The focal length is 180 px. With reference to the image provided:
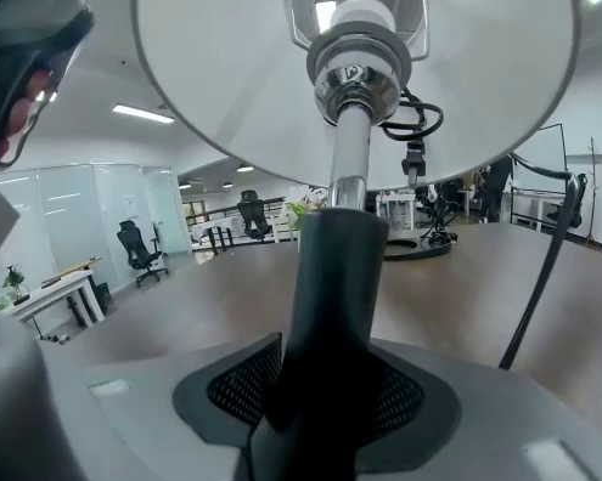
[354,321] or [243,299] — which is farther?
[243,299]

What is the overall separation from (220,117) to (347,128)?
0.346ft

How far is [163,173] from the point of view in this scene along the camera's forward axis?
4.149m

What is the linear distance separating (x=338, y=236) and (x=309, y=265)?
0.017 metres

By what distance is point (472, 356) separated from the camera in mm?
102

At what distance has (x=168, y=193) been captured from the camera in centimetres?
425.3

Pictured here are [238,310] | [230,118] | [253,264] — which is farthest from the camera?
[253,264]

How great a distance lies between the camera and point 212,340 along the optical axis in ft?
0.682

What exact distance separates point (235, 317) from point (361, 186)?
256mm

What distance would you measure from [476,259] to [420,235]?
0.203m

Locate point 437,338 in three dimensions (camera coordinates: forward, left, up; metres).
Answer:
(0.138, -0.133, -0.097)

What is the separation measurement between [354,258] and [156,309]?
42.1cm

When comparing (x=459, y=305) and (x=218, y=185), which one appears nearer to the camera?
(x=459, y=305)

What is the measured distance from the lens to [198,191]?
4.824m

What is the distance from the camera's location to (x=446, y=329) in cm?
14.3

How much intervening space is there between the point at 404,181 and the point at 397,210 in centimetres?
352.3

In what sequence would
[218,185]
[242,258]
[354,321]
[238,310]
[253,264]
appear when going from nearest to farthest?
[354,321]
[238,310]
[253,264]
[242,258]
[218,185]

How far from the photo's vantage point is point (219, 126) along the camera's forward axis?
128mm

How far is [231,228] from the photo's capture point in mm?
3689

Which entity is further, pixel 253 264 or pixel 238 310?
pixel 253 264

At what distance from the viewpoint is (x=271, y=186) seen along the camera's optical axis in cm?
443.5

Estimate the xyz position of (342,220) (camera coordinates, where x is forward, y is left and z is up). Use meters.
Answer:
(0.071, -0.016, 0.008)

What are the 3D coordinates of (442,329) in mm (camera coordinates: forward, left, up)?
(145, -145, -93)
